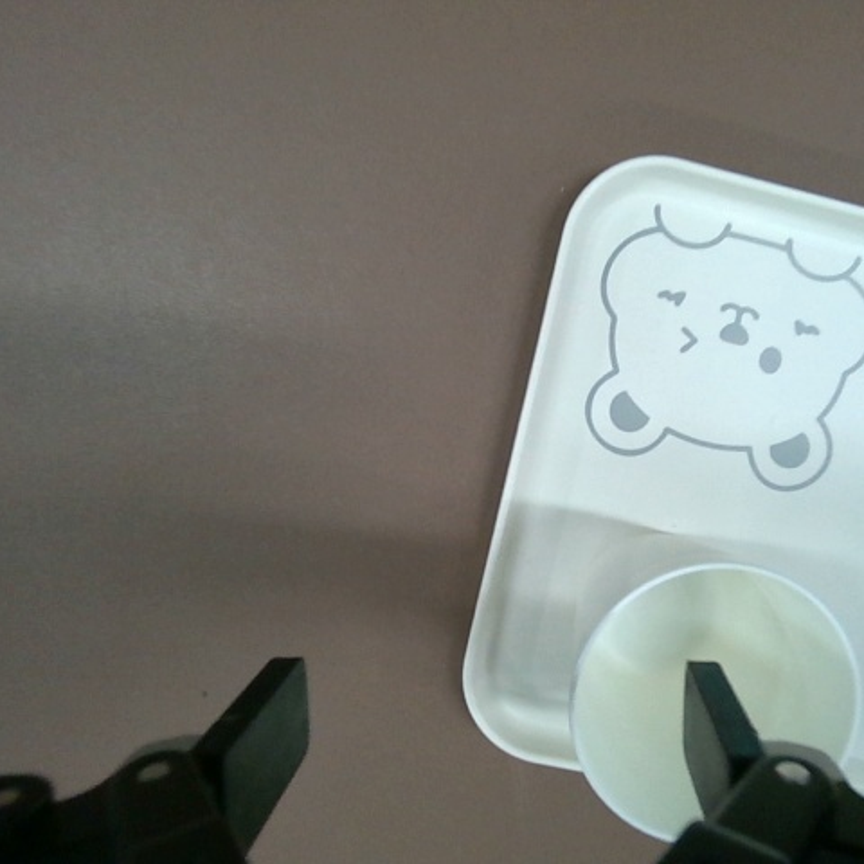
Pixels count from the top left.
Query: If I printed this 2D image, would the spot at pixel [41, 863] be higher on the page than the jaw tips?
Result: no
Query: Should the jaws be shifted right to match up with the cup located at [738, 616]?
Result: yes
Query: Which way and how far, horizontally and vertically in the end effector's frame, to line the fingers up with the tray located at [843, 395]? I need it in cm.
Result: right 12.4 centimetres and up 7.0 centimetres
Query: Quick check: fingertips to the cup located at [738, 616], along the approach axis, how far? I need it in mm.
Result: 90 millimetres
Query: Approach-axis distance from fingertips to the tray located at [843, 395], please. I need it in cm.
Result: 10.2 centimetres
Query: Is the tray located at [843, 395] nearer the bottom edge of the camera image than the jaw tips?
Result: no
